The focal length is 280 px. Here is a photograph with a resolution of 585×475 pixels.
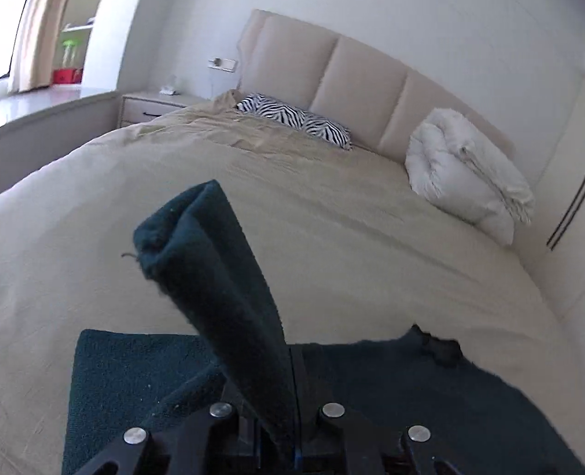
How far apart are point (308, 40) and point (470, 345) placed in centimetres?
175.4

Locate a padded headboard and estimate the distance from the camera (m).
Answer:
(346, 77), 1.498 m

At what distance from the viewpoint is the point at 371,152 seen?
1587mm

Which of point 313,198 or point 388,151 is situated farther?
point 388,151

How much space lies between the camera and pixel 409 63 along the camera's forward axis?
1.47 meters

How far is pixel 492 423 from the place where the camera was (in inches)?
9.84

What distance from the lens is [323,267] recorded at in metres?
0.42

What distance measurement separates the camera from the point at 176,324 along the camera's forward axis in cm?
24.6

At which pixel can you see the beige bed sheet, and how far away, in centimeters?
[318,220], 55.3 centimeters

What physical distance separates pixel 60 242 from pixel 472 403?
1.889 ft

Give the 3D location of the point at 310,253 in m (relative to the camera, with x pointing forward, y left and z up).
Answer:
(0.441, -0.028, -0.024)

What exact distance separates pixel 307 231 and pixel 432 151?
1.06 m

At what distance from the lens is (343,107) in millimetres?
1573

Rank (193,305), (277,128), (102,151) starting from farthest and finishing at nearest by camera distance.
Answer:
(277,128), (102,151), (193,305)

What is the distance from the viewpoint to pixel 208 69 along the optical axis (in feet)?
5.50

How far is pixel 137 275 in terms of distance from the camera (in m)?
0.27

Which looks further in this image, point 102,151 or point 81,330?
point 102,151

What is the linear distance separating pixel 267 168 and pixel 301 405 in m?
0.68

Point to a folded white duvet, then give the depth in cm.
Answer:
[466,179], 106.0 cm

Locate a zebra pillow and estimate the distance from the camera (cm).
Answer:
[295,119], 138.5 cm

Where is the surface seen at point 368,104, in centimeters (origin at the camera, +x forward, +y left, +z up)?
(154.8, -46.4, 82.2)

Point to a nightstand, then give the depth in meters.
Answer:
(153, 105), 1.429 meters
